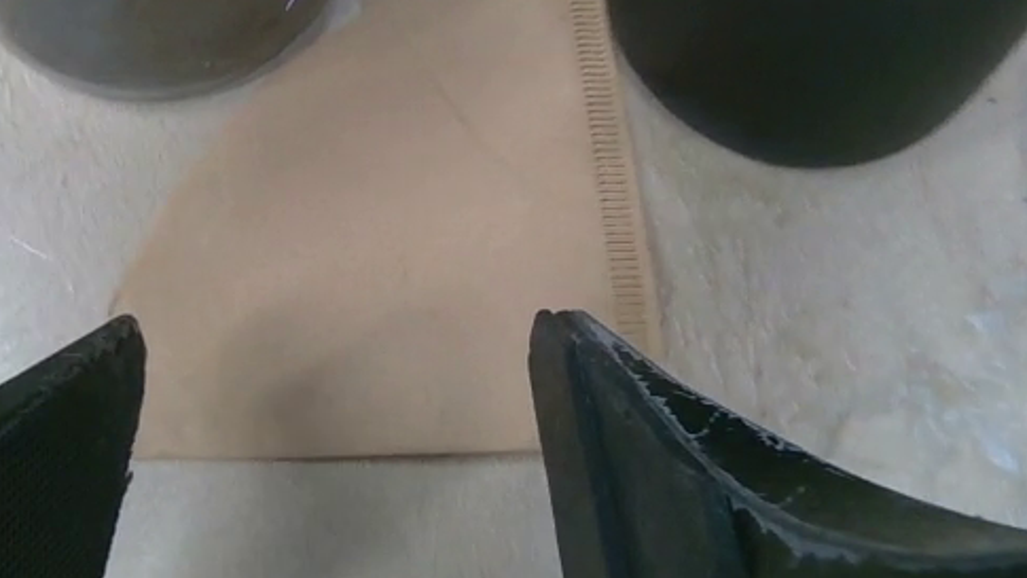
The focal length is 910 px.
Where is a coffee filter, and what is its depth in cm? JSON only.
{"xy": [401, 259], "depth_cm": 19.5}
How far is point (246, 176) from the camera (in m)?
0.200
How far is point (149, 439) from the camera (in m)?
0.181
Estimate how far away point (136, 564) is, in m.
0.173
